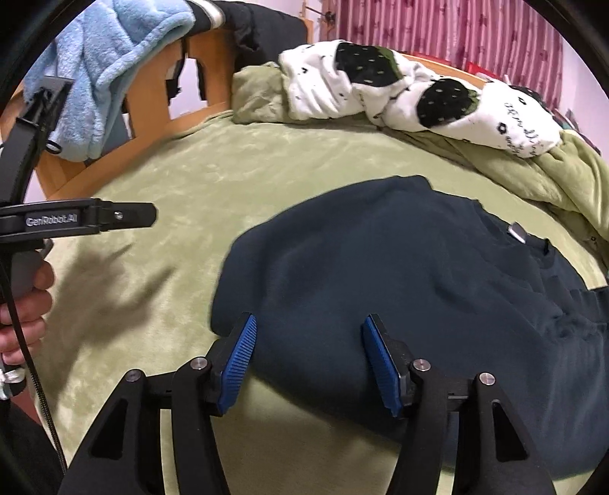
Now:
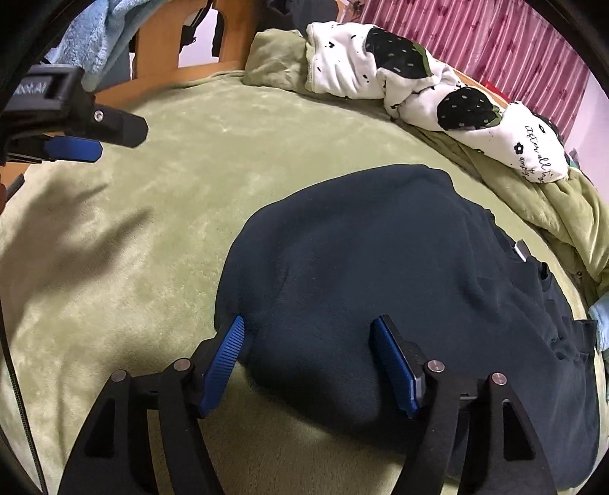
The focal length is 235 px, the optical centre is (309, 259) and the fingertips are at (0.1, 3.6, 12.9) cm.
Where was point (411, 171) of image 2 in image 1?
[385, 185]
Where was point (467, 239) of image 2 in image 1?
[444, 237]
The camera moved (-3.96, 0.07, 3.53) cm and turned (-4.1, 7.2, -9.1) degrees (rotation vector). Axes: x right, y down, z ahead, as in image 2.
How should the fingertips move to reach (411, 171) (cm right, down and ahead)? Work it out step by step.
Match in image 1: (385, 185)
Lens distortion: too large to triangulate
Depth ≈ 19.4 cm
Right of the camera ≈ 9.6 cm
Down from the camera ≈ -8.2 cm
From the fingertips = (right, down, depth) - fingertips = (9.6, -8.2, 19.4) - (0.1, 3.6, 12.9) = (9.5, -11.8, 6.5) cm
Would closing now pinch that exact spot? no
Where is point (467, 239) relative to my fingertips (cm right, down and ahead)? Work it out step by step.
Match in image 1: (444, 237)
Lens distortion: too large to triangulate
Depth ≈ 16.4 cm
Right of the camera ≈ 13.2 cm
Down from the camera ≈ -1.7 cm
From the fingertips = (right, down, depth) - fingertips = (13.2, -1.7, 16.4) - (0.1, 3.6, 12.9) = (13.1, -5.3, 3.5) cm
Would closing now pinch that exact spot? no
